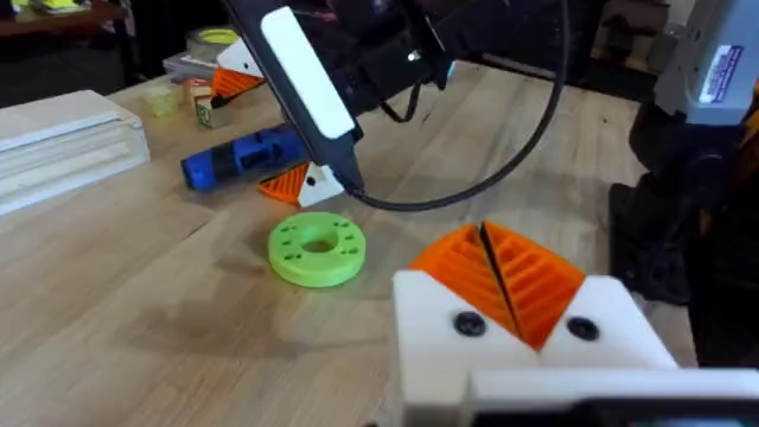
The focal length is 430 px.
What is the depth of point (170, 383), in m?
0.291
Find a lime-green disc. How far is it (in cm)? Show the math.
Location: (317, 242)
Opposite edges: (268, 250), (364, 250)
Span in pixels = 364 - 268 = 96 px
Physical span ≈ 8.5 cm
Distance = focal length × physical span / span in pixels = 430 × 8.5 / 96 = 38.1 cm
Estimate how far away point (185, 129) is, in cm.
57.0
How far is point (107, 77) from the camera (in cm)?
276.5
